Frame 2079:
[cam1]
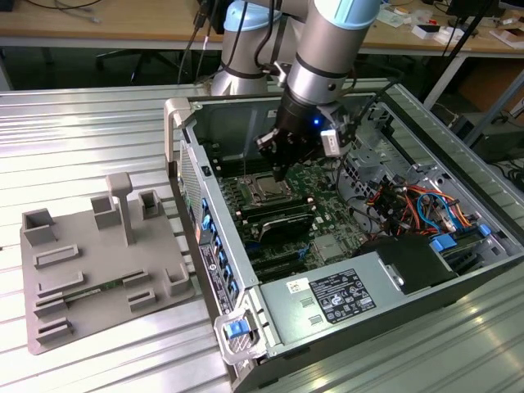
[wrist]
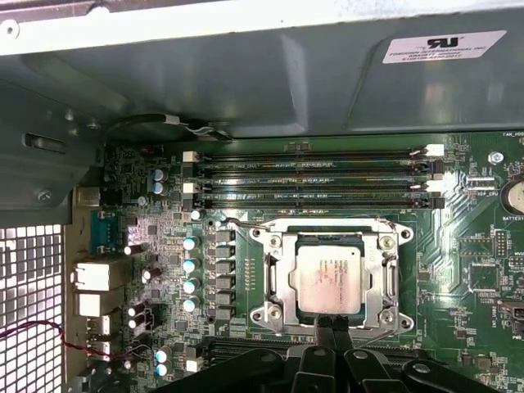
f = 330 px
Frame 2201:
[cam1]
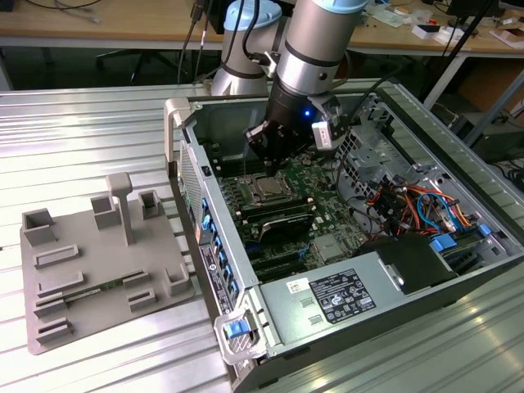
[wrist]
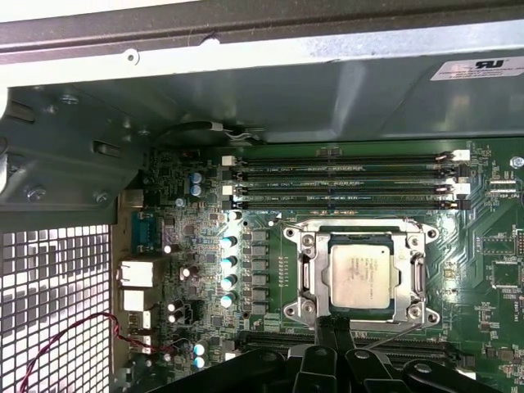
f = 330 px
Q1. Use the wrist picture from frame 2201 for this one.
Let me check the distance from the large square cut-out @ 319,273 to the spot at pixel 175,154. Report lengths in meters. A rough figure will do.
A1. About 0.14 m, straight-line.

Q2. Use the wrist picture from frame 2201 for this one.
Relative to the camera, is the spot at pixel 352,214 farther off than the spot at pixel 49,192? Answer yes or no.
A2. yes

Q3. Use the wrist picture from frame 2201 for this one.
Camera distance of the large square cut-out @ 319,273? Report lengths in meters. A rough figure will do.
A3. The depth is 0.22 m.

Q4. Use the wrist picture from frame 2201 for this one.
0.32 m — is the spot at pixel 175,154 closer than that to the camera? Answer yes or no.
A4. yes

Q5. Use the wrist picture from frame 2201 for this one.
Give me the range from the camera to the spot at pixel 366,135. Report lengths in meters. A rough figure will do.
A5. 0.21 m, roughly.

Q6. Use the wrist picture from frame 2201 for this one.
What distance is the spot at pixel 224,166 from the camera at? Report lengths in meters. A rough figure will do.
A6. It's 0.23 m away.

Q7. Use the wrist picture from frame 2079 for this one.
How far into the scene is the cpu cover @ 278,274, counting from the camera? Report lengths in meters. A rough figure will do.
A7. Around 0.21 m.

